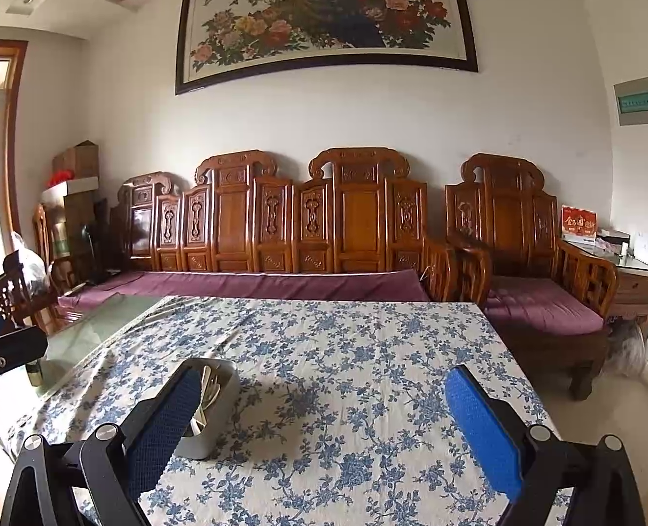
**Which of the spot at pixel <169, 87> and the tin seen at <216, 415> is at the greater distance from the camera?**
spot at pixel <169, 87>

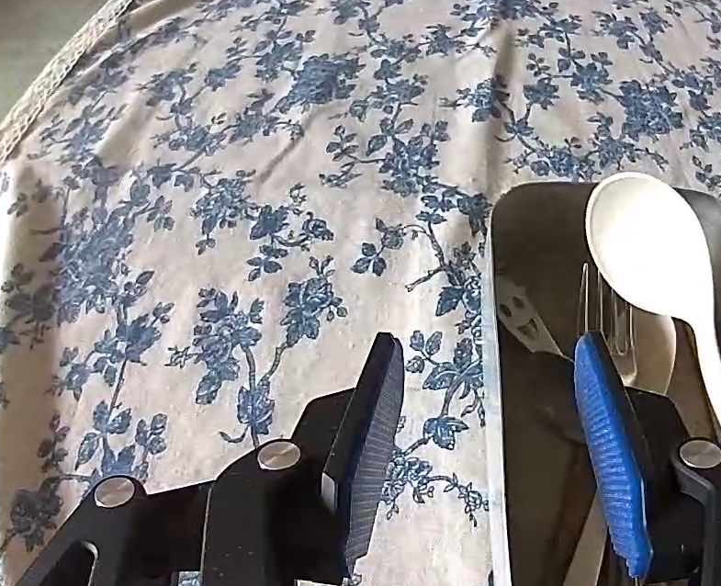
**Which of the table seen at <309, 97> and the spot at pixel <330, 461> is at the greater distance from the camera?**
table seen at <309, 97>

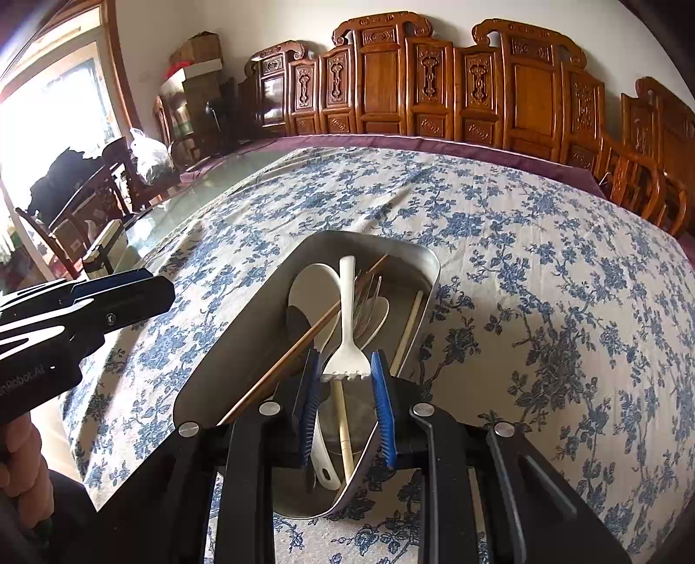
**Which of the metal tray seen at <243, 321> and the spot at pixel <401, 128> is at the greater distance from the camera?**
spot at pixel <401, 128>

